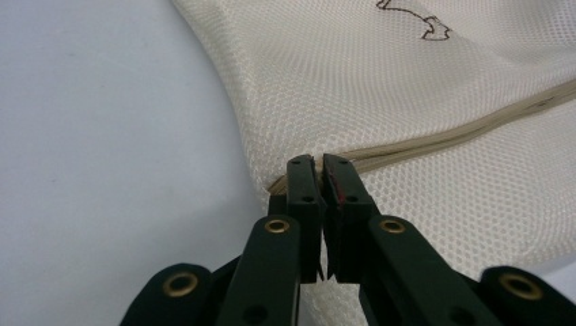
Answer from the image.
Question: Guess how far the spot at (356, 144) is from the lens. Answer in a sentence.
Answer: From the lens, the spot at (356, 144) is about 16.7 cm away.

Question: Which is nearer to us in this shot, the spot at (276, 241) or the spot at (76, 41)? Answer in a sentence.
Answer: Measured from the camera, the closer of the spot at (276, 241) and the spot at (76, 41) is the spot at (276, 241).

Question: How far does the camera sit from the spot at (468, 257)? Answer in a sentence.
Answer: Along the camera's viewing axis, the spot at (468, 257) is 15.0 cm out.

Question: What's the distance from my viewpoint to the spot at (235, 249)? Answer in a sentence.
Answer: Relative to the camera, the spot at (235, 249) sits at a depth of 14.1 cm.

